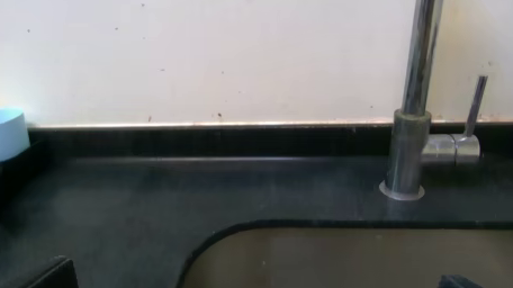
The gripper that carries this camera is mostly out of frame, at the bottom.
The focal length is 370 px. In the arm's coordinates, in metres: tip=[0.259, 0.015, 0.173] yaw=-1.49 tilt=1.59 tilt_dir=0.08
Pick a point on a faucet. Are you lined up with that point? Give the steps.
Faucet: pixel (417, 147)
Where the gripper would land if lowered straight down: below the image
Offset right in the image ≈ 0.163 m
Offset up in the image ≈ 0.292 m
Image right, in the arm's axes = (cos(yaw), sin(yaw)) = (cos(-1.49), sin(-1.49)) = (0.081, -0.997)
Image up, in the arm's axes = (-sin(yaw), cos(yaw)) = (0.997, 0.081)
Move = offset right * image right + offset up * image up = 0.163 * (0.081, -0.997) + 0.292 * (0.997, 0.081) = (0.304, -0.139) m
Goal = tip + move = (0.259, 0.015) + (0.304, -0.139) = (0.563, -0.124) m
Distance to move = sqrt(0.304^2 + (-0.139)^2) = 0.334 m
Lined up (within 0.02 m)? 0.334 >= 0.02, so no
